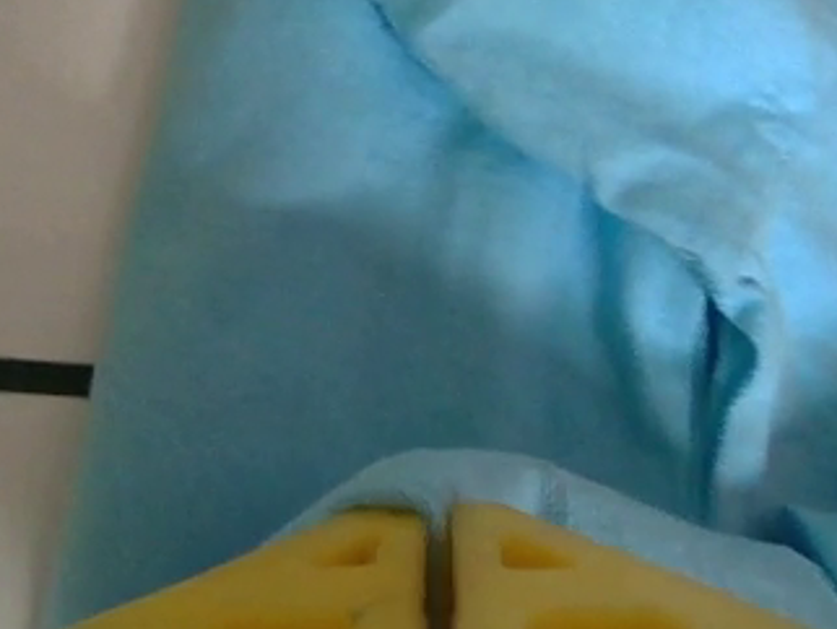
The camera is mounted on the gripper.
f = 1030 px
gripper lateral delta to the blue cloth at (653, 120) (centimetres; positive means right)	3
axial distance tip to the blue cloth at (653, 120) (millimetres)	63
